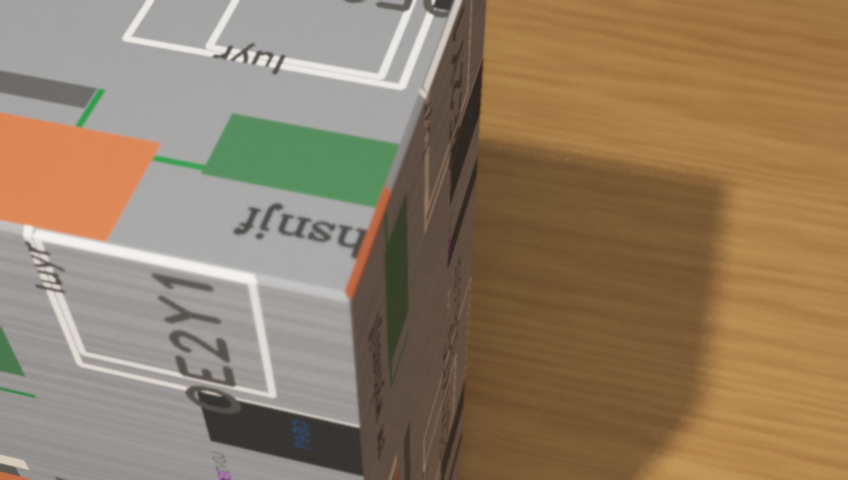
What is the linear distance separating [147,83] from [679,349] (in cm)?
23.1

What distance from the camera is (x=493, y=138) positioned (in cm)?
39.3

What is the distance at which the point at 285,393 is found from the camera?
13.7cm

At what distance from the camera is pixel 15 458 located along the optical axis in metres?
0.173

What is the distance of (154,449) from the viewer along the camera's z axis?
158 mm

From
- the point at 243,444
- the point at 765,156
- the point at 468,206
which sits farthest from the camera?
the point at 765,156

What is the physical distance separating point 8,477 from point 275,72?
0.276 feet

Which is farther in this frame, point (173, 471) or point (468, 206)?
point (468, 206)

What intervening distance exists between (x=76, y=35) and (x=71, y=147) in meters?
0.020

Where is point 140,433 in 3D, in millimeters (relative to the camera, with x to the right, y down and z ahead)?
(-39, 27, 155)

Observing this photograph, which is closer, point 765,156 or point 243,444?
point 243,444

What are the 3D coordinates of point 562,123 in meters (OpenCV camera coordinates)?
(0.049, -0.041, 0.398)

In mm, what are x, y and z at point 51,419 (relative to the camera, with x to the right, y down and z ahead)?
(-52, 25, 159)

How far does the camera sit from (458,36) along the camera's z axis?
0.508 ft

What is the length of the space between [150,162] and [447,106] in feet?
0.146

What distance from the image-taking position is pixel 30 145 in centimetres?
13.3

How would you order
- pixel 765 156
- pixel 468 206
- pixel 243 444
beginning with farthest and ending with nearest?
1. pixel 765 156
2. pixel 468 206
3. pixel 243 444

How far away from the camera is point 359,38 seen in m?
0.145

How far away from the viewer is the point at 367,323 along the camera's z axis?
0.131 metres

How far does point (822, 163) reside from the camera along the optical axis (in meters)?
0.386

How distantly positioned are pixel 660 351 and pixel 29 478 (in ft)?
0.678

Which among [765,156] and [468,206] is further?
[765,156]
